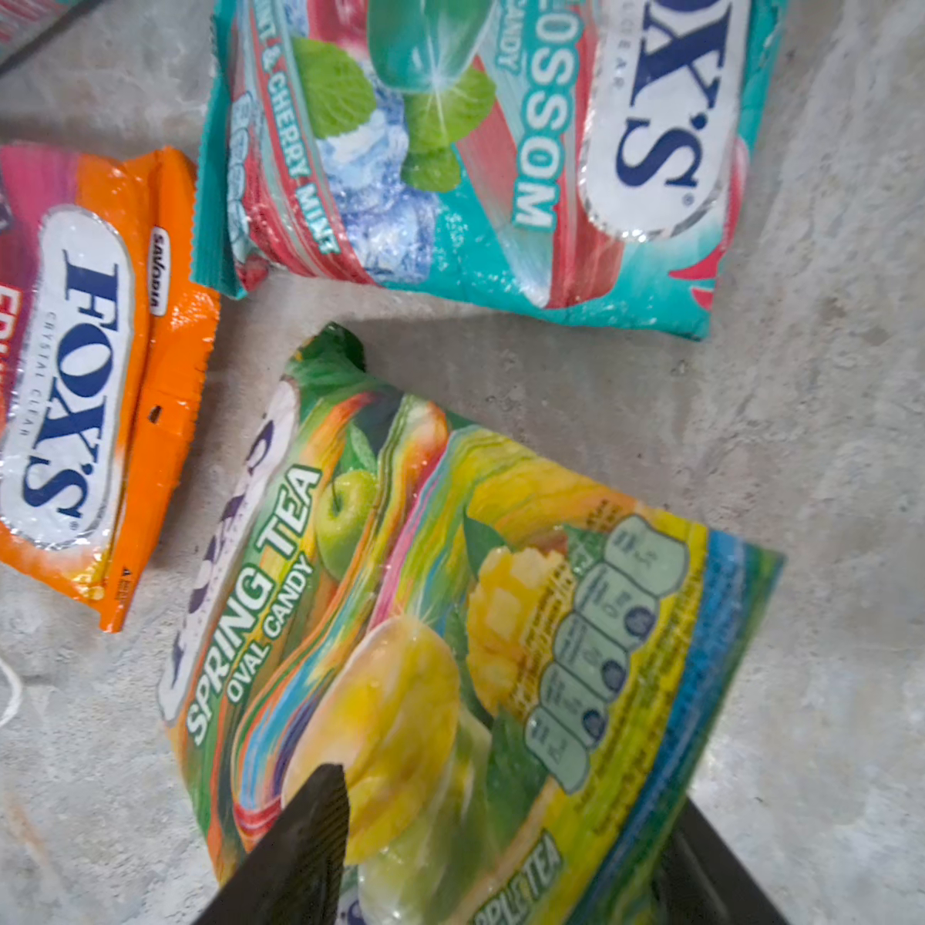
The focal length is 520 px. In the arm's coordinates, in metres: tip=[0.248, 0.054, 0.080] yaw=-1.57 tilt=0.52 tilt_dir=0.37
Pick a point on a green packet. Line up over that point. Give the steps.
Green packet: at (462, 627)
Going straight down, the gripper lands at: (478, 795)
Gap right in the image ≈ -0.003 m
Gap up in the image ≈ 0.029 m
Image right, in the arm's axes = (cos(yaw), sin(yaw)) = (cos(-1.57), sin(-1.57)) = (0.001, -1.000)
Image up, in the arm's axes = (-sin(yaw), cos(yaw)) = (1.000, 0.001)
Move = gap right × image right + gap up × image up = -0.003 × (0.001, -1.000) + 0.029 × (1.000, 0.001) = (0.029, 0.003) m
New position = tip + move = (0.248, 0.054) + (0.029, 0.003) = (0.277, 0.057) m
Distance to move = √(0.029² + 0.003²) = 0.029 m
Lined up before moving (within 0.02 m)? 0.029 ≥ 0.02, so no
